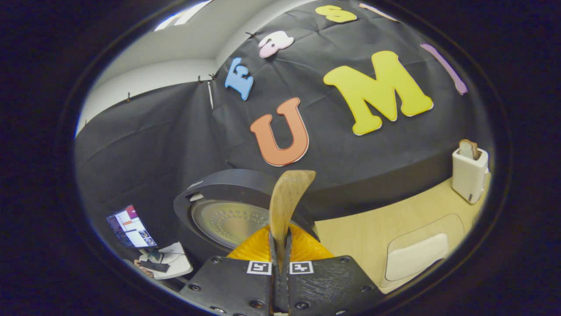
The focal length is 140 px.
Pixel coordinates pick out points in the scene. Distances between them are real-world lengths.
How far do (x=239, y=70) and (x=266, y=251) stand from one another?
3.450 ft

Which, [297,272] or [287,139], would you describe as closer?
[297,272]

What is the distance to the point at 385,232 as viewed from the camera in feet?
1.112

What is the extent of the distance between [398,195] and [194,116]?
1.303 metres

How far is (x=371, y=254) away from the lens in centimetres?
28.4

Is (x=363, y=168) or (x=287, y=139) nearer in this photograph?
(x=363, y=168)

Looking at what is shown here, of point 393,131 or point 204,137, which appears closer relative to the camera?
point 393,131

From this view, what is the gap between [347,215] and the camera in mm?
586

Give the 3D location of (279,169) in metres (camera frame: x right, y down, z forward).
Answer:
(0.011, -0.010, 0.744)

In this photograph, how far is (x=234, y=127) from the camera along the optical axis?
0.871m

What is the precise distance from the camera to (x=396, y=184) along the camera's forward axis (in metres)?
0.431

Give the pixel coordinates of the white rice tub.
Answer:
(416, 261)

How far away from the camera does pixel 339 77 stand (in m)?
0.415

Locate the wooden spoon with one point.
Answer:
[285,202]

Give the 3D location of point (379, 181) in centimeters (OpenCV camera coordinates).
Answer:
(40.5, 4.8, 47.0)

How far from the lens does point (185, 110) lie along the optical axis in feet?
2.664

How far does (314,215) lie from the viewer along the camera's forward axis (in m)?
0.725

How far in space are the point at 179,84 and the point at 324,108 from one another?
1.182 m

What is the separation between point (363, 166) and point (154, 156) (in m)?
1.143
